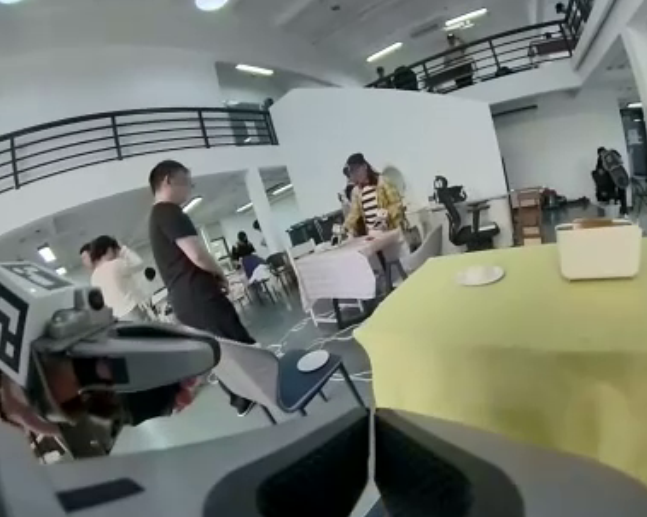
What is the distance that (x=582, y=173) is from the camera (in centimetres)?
378.9

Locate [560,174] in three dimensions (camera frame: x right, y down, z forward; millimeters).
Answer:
(5138, -2040, 4127)

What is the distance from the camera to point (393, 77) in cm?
504.1

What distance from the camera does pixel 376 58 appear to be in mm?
7314

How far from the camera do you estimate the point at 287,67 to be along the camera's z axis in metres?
5.821

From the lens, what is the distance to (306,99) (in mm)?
4658

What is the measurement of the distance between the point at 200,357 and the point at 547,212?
6364 millimetres

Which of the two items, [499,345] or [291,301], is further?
[291,301]

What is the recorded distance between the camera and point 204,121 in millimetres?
4461

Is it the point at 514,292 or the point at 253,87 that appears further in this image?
the point at 253,87

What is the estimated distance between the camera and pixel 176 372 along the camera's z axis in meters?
0.176

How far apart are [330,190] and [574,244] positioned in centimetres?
474.8

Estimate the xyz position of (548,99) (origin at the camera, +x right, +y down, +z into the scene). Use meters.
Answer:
(4.590, -3.614, 3.765)

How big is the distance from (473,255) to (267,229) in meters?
4.639

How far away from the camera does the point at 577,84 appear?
2.708 metres

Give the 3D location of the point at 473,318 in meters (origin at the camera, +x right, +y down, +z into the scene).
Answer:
(0.345, 0.136, 0.516)

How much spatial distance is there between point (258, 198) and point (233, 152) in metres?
0.994

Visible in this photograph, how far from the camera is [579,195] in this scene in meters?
3.971

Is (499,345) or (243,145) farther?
(243,145)

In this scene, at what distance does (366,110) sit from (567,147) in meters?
4.506

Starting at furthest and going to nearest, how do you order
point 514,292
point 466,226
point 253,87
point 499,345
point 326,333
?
point 253,87 > point 466,226 > point 326,333 > point 514,292 > point 499,345

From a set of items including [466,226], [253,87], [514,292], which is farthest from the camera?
[253,87]

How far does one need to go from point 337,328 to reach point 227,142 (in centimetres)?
443.3
